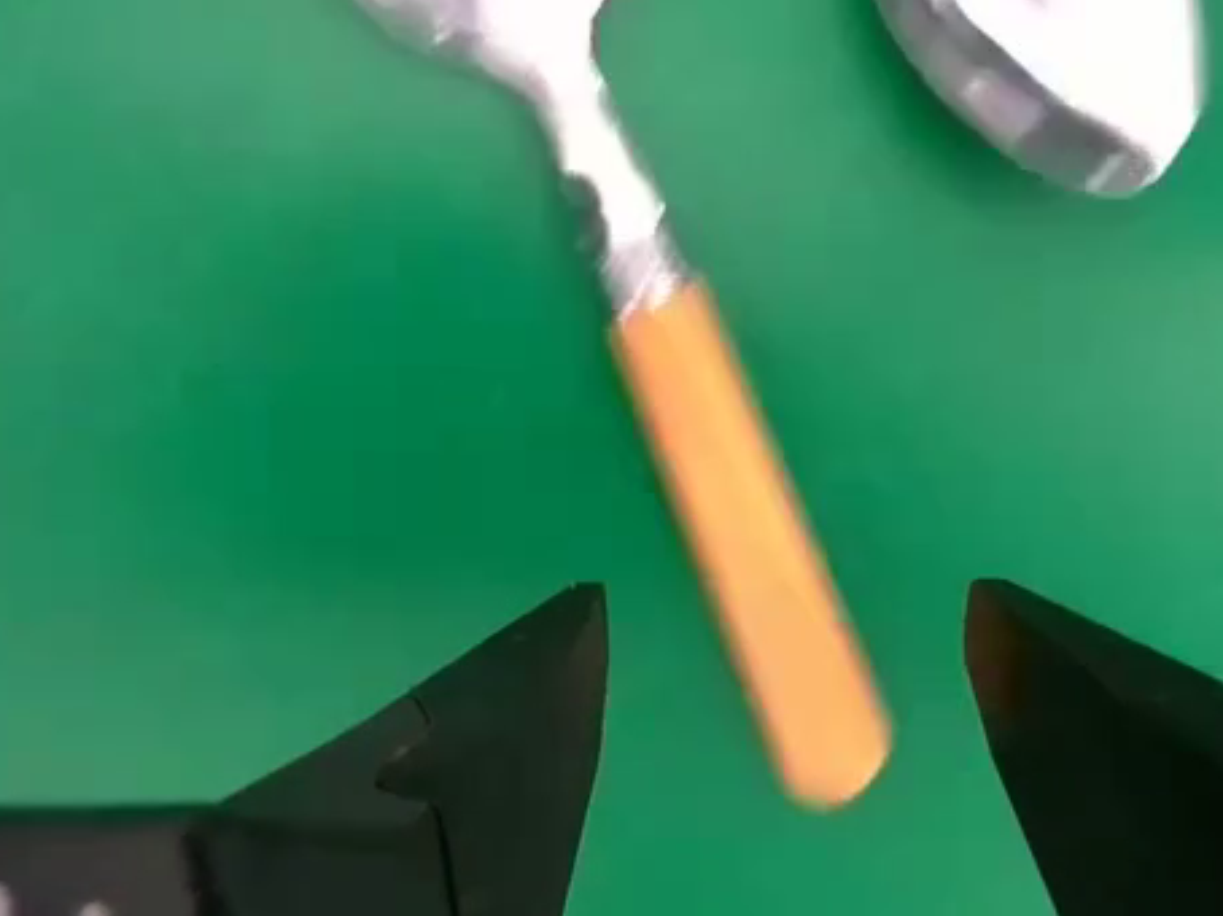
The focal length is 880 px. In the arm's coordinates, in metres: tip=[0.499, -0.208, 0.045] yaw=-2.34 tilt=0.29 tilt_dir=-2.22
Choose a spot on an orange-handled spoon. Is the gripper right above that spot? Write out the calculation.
Orange-handled spoon: at (739, 553)
Spot straight below the gripper: (715, 532)
Offset right in the image ≈ 0.004 m
Offset up in the image ≈ -0.004 m
Image right, in the arm's axes = (cos(yaw), sin(yaw)) = (cos(-2.34), sin(-2.34)) = (-0.696, -0.718)
Image up, in the arm's axes = (-sin(yaw), cos(yaw)) = (0.718, -0.696)
Move = offset right × image right + offset up × image up = 0.004 × (-0.696, -0.718) + (-0.004) × (0.718, -0.696) = (-0.006, 0.000) m
Goal = tip + move = (0.499, -0.208) + (-0.006, 0.000) = (0.493, -0.208) m
Distance to move = √((-0.006)² + 0.000²) = 0.006 m
Lined up (within 0.02 m)? 0.006 < 0.02, so yes
